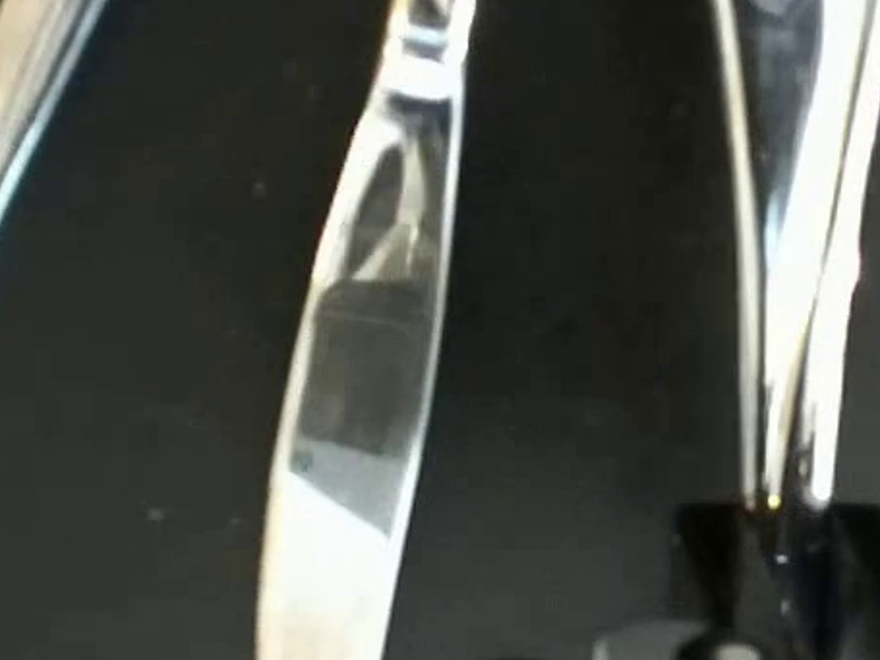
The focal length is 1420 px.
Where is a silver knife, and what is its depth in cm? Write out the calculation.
Pixel: (370, 330)
Edge pixels: (315, 268), (444, 293)
Apparent size = √((444 - 315)² + (293 - 268)²) = 131 px
Physical size ≈ 1.7 cm
Depth = focal length · physical size / apparent size = 1420 · 1.7 / 131 = 18.4 cm
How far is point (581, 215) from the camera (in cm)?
18.4
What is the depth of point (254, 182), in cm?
18.0
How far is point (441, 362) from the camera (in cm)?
18.9
